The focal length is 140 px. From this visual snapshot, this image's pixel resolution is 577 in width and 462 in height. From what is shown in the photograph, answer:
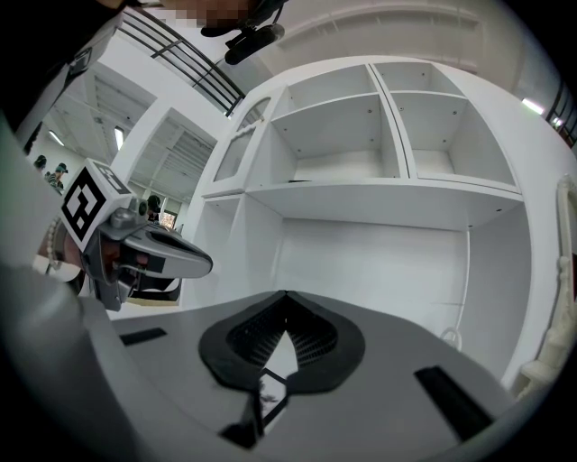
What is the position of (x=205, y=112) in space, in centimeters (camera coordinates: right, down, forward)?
(-112.6, -154.7, 133.0)

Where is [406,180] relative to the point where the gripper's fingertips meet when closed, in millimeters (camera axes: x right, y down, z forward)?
(210, -133, 79)

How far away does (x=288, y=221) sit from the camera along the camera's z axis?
601 mm

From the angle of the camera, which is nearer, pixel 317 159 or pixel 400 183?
pixel 400 183

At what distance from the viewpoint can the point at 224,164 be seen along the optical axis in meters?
0.520

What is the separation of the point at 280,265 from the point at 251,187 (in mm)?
343

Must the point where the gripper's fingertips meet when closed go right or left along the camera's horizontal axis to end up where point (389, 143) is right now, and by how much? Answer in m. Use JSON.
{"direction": "right", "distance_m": 0.249}

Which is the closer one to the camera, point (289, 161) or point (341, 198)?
point (341, 198)

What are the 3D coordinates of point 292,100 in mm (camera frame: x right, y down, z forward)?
(20, -658, 556)

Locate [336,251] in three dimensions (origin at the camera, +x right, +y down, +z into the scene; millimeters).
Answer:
(171, 86, 467)

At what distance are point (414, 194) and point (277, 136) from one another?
506 mm

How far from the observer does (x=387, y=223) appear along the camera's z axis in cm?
38.1

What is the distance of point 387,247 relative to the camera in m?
0.385

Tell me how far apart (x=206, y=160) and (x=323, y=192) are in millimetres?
2871

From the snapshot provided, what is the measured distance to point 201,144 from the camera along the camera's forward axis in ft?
5.959

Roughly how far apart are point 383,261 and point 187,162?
3.597m

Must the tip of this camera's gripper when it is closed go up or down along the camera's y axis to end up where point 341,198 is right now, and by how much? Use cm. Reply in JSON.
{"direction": "up", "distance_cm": 11.9}

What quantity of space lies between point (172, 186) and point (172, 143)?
3004mm

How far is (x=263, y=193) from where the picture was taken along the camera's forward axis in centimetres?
37.4

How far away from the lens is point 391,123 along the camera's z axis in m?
0.217

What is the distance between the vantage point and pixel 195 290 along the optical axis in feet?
1.672

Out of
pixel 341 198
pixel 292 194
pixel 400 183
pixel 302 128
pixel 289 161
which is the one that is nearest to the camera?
pixel 400 183

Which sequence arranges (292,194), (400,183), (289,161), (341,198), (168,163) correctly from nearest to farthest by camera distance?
(400,183), (341,198), (292,194), (289,161), (168,163)

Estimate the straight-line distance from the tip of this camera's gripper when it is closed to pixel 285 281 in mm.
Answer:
461

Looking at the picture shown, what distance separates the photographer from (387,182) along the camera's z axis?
20.4 centimetres

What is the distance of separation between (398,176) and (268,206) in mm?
390

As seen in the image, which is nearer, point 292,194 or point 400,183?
point 400,183
